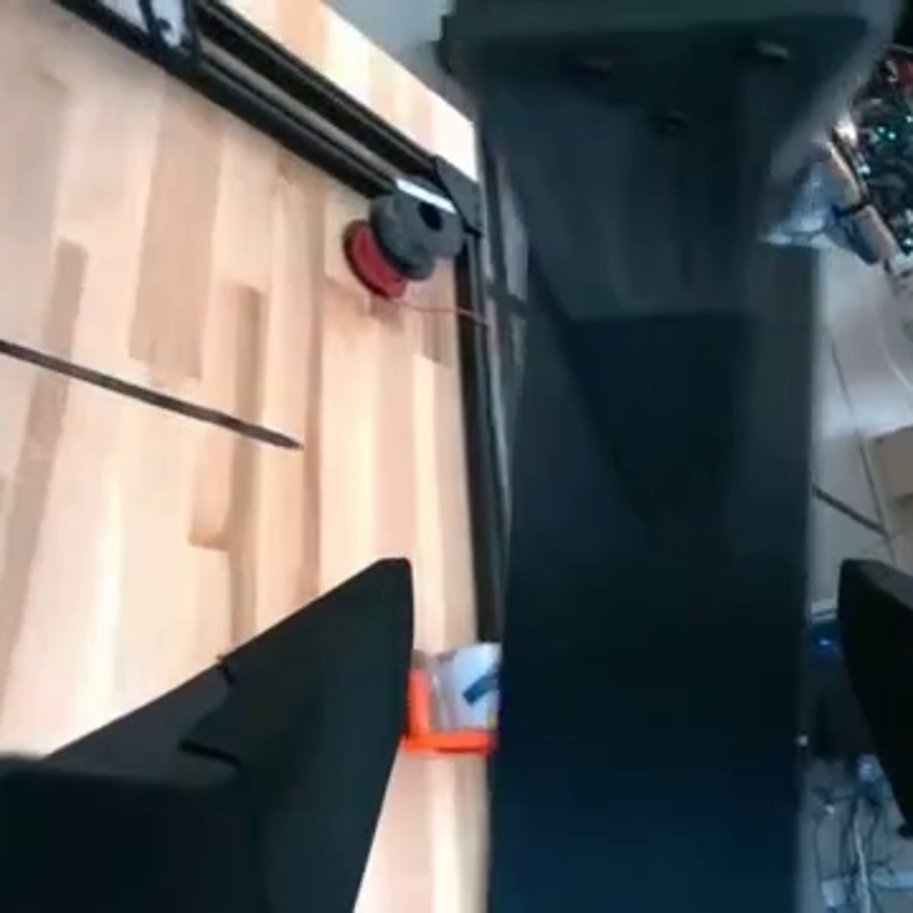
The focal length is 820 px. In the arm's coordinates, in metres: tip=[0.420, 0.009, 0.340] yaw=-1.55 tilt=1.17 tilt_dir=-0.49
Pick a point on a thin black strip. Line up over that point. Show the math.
Thin black strip: pixel (115, 384)
Where the gripper would land: (504, 634)
Gap right in the image ~ 0.027 m, ignoring height (the point only appears left of the landing spot because of the viewpoint)
Gap up in the image ~ 0.228 m
Image right, in the arm's axes = (cos(yaw), sin(yaw)) = (cos(-1.55), sin(-1.55)) = (0.021, -1.000)
Image up, in the arm's axes = (-sin(yaw), cos(yaw)) = (1.000, 0.021)
Move = gap right * image right + gap up * image up = 0.027 * (0.021, -1.000) + 0.228 * (1.000, 0.021) = (0.229, -0.022) m
Goal = tip + move = (0.420, 0.009) + (0.229, -0.022) = (0.649, -0.013) m
Length of the move = sqrt(0.229**2 + (-0.022)**2) = 0.230 m
Lined up to begin with (within 0.02 m)? 0.230 >= 0.02, so no
